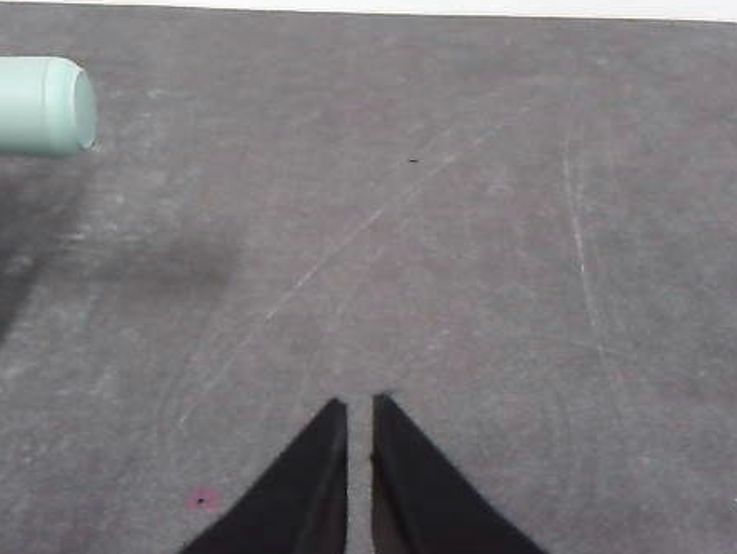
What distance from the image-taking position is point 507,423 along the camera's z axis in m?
0.290

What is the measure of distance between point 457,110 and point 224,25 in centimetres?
24.3

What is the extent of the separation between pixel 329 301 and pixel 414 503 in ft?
0.842

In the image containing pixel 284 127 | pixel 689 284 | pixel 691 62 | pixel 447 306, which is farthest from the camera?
pixel 691 62

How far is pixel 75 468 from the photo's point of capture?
0.855ft

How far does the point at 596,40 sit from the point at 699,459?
1.562 ft

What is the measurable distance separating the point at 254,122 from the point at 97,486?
290mm

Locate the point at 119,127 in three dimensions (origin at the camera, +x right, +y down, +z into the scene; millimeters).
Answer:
(-158, -95, 473)

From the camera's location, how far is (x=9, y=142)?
232mm

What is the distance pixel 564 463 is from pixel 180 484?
136 millimetres

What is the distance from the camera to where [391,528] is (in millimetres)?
99

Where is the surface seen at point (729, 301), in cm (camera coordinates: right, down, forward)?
(17.1, 1.1, 36.2)

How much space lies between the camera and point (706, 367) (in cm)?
32.2

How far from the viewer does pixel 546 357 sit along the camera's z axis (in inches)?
12.64

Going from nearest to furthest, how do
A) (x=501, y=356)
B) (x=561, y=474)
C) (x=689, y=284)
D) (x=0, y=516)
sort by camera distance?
(x=0, y=516) < (x=561, y=474) < (x=501, y=356) < (x=689, y=284)

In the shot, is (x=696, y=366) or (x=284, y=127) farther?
(x=284, y=127)

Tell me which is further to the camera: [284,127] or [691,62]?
[691,62]

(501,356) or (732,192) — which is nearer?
(501,356)

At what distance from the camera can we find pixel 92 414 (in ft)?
0.918

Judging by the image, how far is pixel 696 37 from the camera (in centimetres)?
68.9

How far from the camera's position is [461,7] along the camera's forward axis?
0.692 meters

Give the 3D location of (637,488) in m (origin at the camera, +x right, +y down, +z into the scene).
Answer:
(0.094, 0.074, 0.270)

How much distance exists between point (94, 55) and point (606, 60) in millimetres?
410
